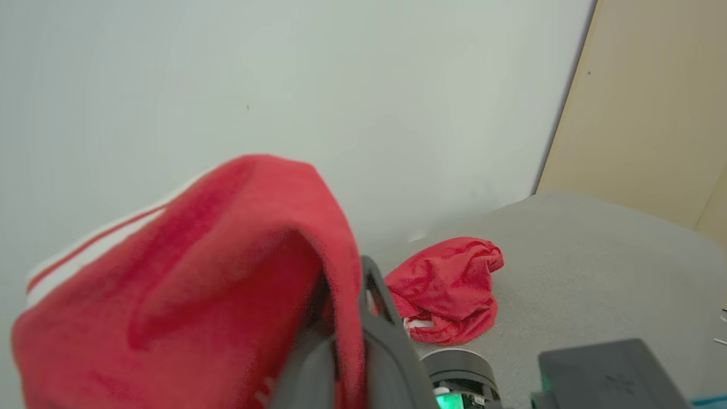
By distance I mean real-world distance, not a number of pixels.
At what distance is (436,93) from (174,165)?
28.11 inches

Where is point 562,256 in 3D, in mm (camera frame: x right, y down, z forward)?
(404, 106, 772)

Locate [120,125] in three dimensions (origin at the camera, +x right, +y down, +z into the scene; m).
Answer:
(-0.371, -0.122, 0.555)

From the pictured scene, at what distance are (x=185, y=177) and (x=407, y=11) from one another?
621mm

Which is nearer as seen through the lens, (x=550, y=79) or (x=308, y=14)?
(x=308, y=14)

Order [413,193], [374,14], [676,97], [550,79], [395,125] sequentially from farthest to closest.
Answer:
[550,79]
[676,97]
[413,193]
[395,125]
[374,14]

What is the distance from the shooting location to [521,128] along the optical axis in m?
1.48

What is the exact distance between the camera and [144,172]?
0.60 meters

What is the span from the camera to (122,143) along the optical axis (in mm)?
563

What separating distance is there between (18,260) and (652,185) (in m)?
1.79

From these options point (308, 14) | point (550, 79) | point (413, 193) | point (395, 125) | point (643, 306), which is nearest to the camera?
point (643, 306)

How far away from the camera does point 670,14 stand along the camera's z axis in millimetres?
1289

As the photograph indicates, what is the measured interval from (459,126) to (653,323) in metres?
0.75

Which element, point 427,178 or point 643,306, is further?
point 427,178

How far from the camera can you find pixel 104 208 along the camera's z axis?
0.57 m

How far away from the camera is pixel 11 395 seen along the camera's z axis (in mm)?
539

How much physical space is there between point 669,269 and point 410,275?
1.842 ft

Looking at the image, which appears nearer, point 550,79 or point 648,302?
point 648,302

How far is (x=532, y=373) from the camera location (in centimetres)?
48.8

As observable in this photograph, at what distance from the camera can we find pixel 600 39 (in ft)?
4.73

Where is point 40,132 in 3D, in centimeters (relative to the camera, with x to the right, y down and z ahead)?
(-44.5, -10.1, 48.7)

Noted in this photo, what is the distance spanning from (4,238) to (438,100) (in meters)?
0.99

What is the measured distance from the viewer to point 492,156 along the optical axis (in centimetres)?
139.4
